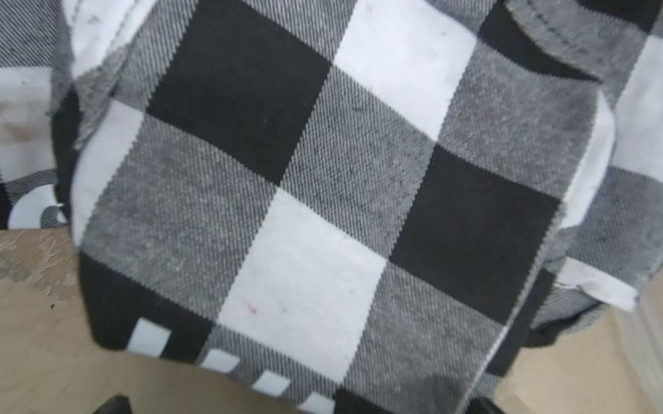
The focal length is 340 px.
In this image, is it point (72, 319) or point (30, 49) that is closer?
point (30, 49)

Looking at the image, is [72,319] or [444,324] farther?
[72,319]

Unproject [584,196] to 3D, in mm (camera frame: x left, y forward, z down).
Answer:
(-74, 107, -2)

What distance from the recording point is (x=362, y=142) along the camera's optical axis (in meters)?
0.095

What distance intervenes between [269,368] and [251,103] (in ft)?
0.211

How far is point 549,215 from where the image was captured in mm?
102

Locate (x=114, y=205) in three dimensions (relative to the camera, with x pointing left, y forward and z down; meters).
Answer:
(0.052, 0.078, 0.000)

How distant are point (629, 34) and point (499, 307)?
0.297 feet

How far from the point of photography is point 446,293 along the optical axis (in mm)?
98

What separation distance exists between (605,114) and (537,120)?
0.020 metres

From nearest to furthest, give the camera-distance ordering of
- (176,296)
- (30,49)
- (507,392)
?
(176,296), (30,49), (507,392)

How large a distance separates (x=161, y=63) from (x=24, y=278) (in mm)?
147

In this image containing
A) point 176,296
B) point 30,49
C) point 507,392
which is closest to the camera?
point 176,296

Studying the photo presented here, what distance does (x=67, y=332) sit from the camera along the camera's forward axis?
0.143 meters

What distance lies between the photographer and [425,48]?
0.102m

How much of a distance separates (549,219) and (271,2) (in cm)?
9.6

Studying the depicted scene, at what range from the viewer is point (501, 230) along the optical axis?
101 millimetres

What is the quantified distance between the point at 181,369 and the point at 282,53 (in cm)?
12.4

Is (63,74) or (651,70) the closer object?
(63,74)

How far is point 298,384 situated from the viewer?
9.0cm

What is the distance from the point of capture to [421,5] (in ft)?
0.339

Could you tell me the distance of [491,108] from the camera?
0.103 metres

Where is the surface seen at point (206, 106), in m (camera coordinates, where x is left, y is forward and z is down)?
(0.031, 0.083, -0.023)
